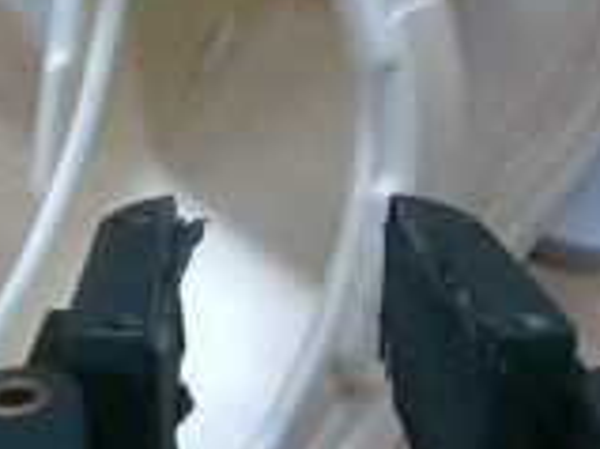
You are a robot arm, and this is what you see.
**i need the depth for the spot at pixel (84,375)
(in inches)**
About 2.8 in.

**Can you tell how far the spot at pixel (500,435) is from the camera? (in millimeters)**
About 74 mm.

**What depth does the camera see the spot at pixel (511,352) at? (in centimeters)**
About 7.3 cm.

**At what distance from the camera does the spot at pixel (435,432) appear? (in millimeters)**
About 82 mm.

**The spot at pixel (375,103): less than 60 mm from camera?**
No.

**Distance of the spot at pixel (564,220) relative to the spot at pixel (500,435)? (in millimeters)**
About 153 mm.

